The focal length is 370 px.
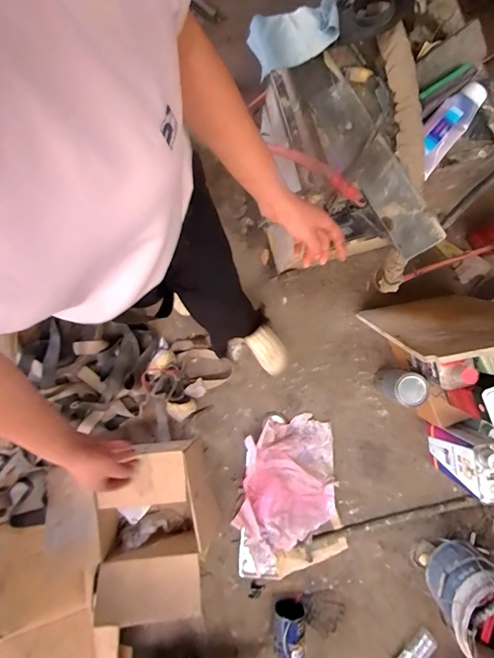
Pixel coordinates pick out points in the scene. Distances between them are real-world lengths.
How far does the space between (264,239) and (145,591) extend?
124.1 cm

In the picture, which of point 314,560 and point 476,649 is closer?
point 476,649

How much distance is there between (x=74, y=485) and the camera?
4.526 feet

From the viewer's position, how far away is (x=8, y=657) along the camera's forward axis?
56.43 inches

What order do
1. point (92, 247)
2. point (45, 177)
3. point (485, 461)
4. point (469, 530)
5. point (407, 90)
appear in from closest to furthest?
1. point (45, 177)
2. point (92, 247)
3. point (407, 90)
4. point (485, 461)
5. point (469, 530)

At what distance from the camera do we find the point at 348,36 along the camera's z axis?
0.65 metres

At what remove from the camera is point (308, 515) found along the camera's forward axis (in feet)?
4.47

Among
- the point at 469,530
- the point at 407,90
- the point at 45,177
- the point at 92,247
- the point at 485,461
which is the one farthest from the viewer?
the point at 469,530

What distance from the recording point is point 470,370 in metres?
1.03

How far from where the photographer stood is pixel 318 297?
1474 mm

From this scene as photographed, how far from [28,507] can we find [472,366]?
161.1 cm

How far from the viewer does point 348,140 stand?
0.66 m

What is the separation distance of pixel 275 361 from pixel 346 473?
0.49 m

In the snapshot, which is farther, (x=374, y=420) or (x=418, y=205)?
(x=374, y=420)

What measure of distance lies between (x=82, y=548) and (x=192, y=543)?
36.1 centimetres

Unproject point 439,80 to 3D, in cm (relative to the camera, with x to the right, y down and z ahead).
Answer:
(34.2, -44.3, 61.0)

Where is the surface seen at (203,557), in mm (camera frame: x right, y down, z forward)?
(-147, 787, 1409)

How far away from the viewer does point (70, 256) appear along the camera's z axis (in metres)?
0.28

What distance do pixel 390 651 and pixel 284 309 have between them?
3.907ft

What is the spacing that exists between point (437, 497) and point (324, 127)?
1.30 m

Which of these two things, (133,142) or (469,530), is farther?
(469,530)

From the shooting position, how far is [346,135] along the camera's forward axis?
0.66 meters

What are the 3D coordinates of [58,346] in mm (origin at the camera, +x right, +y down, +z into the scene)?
(-717, 53, 1466)
